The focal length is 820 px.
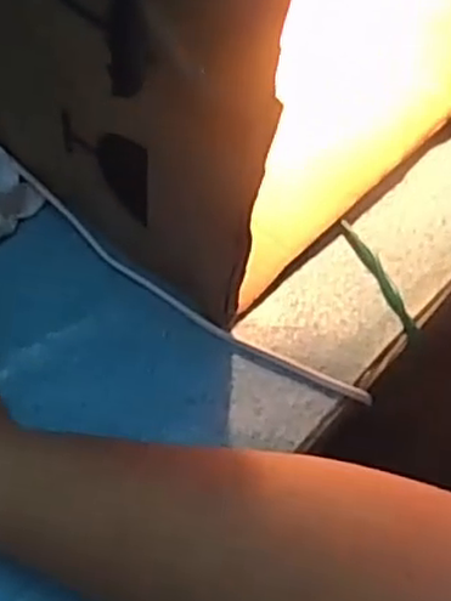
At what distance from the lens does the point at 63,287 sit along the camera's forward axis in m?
0.431

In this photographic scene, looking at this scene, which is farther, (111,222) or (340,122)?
(340,122)

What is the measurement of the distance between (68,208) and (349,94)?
243 millimetres

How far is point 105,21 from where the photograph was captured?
0.318 meters

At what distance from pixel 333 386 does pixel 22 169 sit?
0.691 feet

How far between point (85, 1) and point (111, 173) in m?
0.094

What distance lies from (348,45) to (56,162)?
26.4cm

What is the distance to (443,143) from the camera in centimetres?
51.2

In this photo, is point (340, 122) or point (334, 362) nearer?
point (334, 362)

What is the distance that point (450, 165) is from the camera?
0.501 m

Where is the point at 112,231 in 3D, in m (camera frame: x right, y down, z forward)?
(-0.060, -0.037, 0.426)

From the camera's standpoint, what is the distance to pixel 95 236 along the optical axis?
0.439 meters

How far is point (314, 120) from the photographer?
1.927ft

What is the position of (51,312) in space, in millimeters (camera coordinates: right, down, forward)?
(-91, 6, 422)

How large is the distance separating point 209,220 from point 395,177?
0.179 metres

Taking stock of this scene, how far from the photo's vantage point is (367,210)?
479 millimetres

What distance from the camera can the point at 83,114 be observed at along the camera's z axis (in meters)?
0.372

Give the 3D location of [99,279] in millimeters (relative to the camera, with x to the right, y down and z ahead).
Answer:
(-68, -11, 434)

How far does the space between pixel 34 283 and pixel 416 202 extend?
0.737 feet

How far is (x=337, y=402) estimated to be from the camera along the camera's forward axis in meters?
0.408
